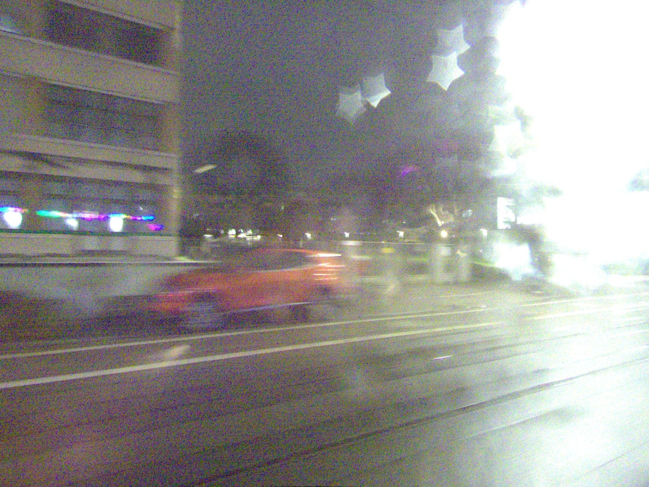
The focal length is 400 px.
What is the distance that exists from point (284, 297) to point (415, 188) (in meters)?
17.8

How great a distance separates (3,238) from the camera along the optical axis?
17092 mm

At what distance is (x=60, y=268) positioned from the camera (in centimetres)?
1074

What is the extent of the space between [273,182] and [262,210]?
3.16 meters

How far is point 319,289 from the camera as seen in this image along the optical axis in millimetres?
9044

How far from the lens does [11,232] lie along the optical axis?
17.2 m

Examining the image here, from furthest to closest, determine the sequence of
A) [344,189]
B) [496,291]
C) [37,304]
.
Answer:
[344,189] → [496,291] → [37,304]

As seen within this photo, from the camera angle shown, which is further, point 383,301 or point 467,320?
point 383,301

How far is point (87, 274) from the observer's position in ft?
36.4

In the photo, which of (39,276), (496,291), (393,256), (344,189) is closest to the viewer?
(39,276)

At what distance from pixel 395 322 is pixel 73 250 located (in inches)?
658

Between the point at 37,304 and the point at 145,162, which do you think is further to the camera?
the point at 145,162

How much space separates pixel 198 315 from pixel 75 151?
15.3 m

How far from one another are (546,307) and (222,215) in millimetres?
48498

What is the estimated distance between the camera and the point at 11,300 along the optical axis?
7.05 meters

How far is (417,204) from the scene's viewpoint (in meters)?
27.3

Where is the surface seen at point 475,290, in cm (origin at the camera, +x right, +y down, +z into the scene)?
(584, 175, 1563)

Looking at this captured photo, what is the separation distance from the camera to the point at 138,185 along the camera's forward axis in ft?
66.8

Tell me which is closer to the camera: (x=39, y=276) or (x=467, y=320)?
(x=467, y=320)

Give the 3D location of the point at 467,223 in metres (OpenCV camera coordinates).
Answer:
(8.85, -1.17, 25.07)

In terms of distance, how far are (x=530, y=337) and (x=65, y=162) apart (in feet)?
65.5

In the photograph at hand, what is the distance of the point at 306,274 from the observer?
891 cm

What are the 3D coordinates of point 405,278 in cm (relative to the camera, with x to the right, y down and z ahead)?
(366, 151, 1812)
